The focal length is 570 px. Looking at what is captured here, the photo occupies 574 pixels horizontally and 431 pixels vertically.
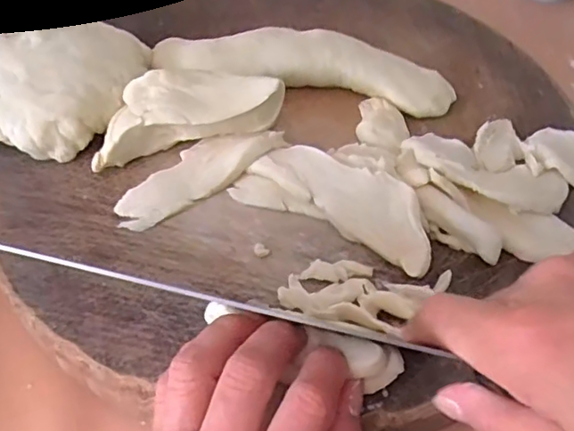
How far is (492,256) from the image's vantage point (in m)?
0.28

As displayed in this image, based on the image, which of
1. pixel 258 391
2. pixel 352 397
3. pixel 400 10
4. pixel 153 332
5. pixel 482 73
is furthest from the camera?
pixel 400 10

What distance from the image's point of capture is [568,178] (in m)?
0.32

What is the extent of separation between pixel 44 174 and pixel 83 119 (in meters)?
0.04

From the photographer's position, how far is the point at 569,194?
0.32 meters

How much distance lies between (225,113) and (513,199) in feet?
0.53

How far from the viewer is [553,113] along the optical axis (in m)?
0.36

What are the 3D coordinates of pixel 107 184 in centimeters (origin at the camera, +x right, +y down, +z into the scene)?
(-9.8, -1.7, 30.9)

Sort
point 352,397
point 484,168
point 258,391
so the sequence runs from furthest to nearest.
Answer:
point 484,168 > point 352,397 > point 258,391

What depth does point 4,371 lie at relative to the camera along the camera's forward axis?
0.927 ft

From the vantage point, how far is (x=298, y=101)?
1.179ft

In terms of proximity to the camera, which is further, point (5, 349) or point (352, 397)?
point (5, 349)

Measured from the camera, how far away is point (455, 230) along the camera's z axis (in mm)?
287

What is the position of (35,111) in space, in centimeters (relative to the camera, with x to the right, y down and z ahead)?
(-13.4, -5.5, 30.1)

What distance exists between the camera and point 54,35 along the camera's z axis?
33.3 centimetres

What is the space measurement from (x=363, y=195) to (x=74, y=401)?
175mm

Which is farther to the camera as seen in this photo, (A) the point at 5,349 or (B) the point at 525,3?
(B) the point at 525,3

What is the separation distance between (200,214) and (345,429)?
0.440 ft

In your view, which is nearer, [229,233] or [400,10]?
[229,233]

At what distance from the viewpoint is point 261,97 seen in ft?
1.02

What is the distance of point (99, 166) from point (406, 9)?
0.844ft

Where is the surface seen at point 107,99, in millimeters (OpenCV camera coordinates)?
(-101, -65, 316)

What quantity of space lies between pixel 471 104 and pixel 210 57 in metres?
0.17
